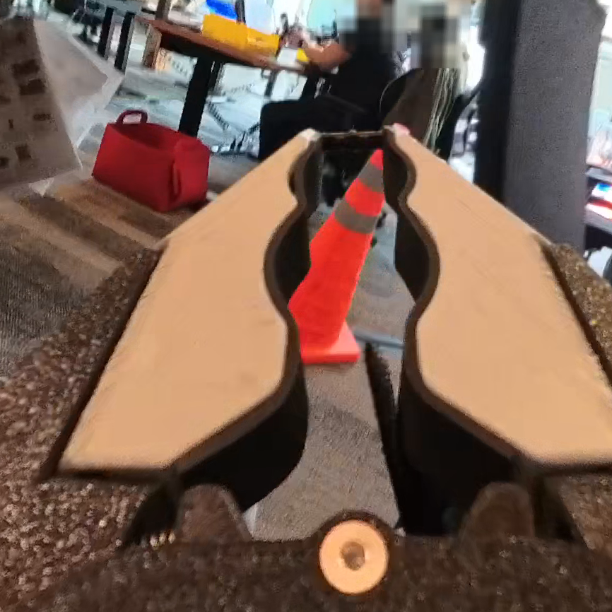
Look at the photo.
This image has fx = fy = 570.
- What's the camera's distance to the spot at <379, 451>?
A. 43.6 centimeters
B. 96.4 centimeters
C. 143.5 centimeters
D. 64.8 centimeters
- C.
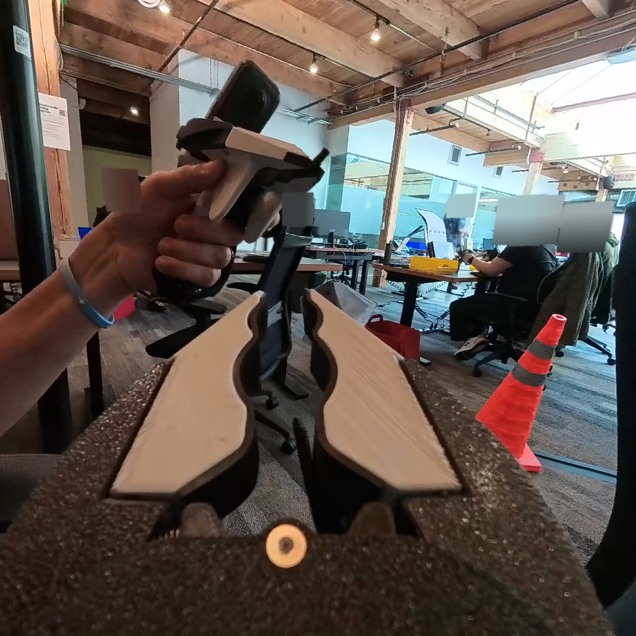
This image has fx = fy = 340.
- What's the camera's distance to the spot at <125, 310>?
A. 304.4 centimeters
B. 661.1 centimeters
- A.
